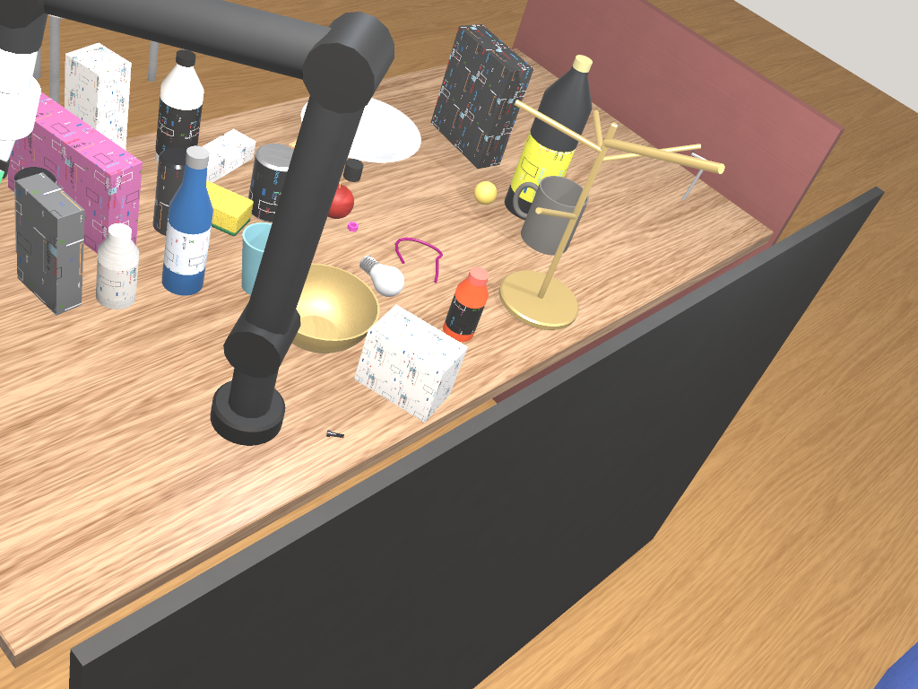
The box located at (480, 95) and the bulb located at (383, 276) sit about 0.51 meters from each other.
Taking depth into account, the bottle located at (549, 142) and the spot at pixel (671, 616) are 1.31 meters apart.
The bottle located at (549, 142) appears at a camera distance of 1.77 meters.
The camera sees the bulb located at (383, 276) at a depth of 1.58 meters.
